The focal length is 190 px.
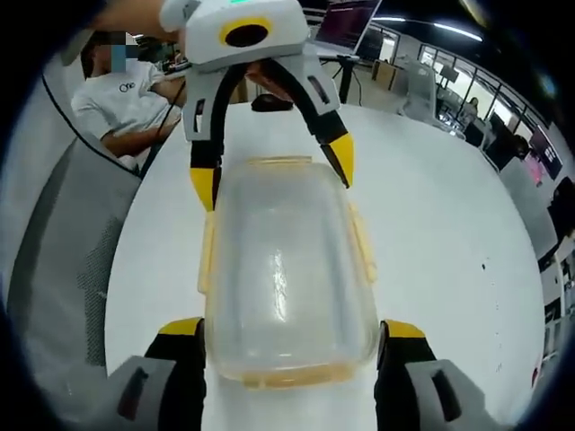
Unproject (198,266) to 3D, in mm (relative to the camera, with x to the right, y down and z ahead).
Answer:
(-99, 42, 189)

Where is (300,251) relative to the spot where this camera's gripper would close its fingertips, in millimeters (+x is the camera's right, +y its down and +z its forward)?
(-1, -34, 37)

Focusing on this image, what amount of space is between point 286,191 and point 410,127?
0.494 meters

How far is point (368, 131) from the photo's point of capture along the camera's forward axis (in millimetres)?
357

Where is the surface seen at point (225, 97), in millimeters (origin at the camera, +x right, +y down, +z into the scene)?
(-50, -104, 118)

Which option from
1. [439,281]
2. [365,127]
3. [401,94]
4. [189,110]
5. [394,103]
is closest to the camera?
[189,110]

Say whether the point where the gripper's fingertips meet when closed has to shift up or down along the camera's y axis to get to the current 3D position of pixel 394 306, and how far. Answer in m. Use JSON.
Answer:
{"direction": "down", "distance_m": 0.031}

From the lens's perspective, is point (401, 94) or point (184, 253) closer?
point (184, 253)

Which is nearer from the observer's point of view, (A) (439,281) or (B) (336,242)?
(B) (336,242)

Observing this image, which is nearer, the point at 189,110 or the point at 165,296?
the point at 189,110

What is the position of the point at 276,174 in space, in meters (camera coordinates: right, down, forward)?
(-0.012, -0.054, 0.184)

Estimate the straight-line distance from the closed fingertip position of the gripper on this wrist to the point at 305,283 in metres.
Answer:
0.025

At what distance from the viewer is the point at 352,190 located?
25.4 centimetres

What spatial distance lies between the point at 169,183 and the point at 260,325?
256 mm

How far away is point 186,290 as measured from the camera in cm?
17.4

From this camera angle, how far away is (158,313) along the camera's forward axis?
15.7 cm

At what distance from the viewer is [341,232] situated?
165mm

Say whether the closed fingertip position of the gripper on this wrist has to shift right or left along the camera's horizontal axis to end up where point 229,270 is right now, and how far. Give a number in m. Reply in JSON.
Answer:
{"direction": "left", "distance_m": 0.061}

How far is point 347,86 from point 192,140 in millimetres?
731

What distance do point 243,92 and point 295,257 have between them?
2.084 metres

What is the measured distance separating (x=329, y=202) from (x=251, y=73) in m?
0.146

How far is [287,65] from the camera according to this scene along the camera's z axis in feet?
0.335

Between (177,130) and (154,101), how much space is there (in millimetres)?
516

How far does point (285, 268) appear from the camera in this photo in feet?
0.516

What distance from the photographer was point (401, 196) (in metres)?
0.255

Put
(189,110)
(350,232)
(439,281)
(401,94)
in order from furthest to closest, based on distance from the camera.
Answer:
(401,94), (439,281), (350,232), (189,110)

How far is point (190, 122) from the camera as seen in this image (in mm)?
119
